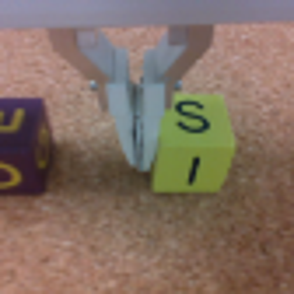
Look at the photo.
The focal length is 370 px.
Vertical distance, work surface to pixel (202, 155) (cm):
3
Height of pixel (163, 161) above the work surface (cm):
3
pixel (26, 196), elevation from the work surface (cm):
0
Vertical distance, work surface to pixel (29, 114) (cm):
3
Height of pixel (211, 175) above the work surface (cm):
2
